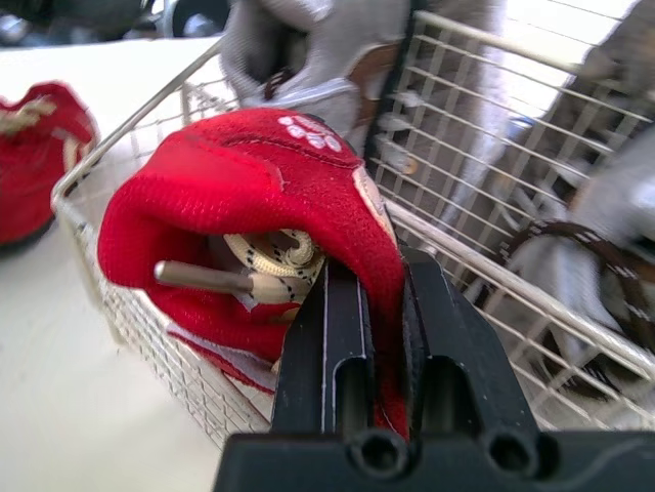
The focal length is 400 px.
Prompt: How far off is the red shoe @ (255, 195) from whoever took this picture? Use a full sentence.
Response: The image puts the red shoe @ (255, 195) at a depth of 7.3 centimeters.

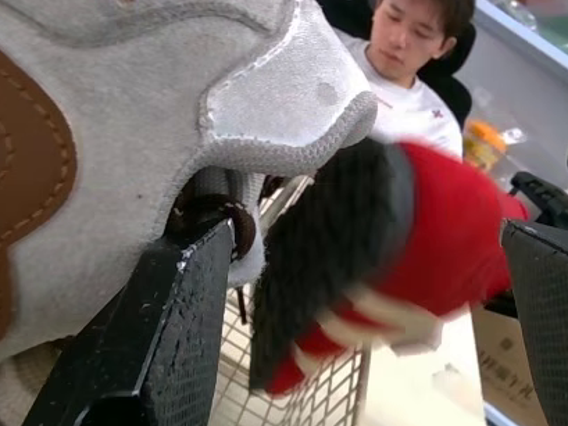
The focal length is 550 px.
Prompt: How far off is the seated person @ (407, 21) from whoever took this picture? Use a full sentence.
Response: The image puts the seated person @ (407, 21) at a depth of 111.5 centimeters.

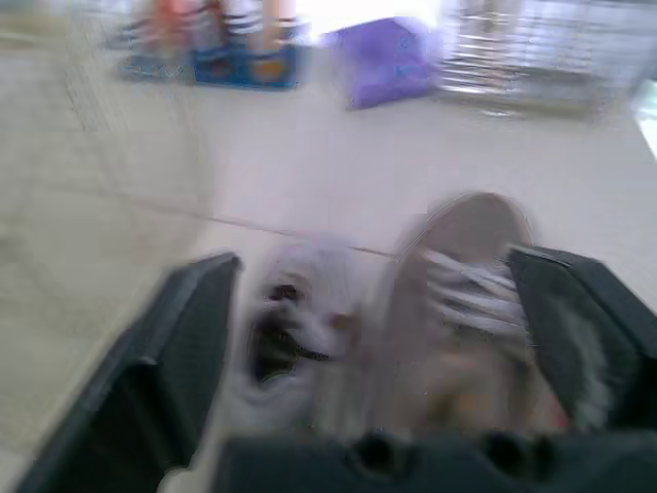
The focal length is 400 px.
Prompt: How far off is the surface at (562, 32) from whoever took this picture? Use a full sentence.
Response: The image puts the surface at (562, 32) at a depth of 42.8 centimeters.

